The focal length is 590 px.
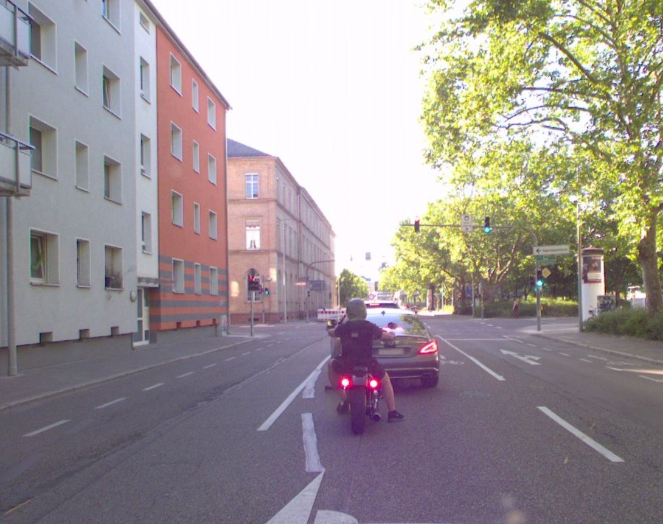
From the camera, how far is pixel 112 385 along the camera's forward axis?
500 inches

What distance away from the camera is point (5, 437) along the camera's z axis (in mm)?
7733

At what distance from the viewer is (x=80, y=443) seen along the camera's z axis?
280 inches

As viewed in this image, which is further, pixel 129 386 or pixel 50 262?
pixel 50 262

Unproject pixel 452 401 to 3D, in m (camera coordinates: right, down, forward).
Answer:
(1.87, 2.11, 8.80)

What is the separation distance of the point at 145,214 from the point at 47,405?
12959 mm

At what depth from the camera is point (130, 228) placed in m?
20.5

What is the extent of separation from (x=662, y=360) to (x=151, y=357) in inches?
564

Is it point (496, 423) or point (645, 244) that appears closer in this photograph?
point (496, 423)

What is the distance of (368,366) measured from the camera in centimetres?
724

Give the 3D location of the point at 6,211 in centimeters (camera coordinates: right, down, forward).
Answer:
(-719, -106, 1390)

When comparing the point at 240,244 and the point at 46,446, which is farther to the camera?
the point at 240,244

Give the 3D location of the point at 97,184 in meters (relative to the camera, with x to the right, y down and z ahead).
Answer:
(-6.88, -2.23, 18.37)

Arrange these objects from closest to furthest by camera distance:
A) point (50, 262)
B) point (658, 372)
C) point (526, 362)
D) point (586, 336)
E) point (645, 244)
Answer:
point (658, 372), point (526, 362), point (50, 262), point (645, 244), point (586, 336)

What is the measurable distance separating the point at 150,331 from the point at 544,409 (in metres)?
17.8

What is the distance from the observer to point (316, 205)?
72.3 m

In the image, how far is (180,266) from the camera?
2554cm

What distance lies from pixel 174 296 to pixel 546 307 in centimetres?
3651

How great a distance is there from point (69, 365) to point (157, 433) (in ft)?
31.1

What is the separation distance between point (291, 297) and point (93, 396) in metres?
44.7

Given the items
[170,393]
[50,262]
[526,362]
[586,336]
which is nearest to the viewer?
[170,393]

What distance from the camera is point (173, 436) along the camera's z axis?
7220mm

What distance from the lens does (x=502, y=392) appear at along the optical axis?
9648mm
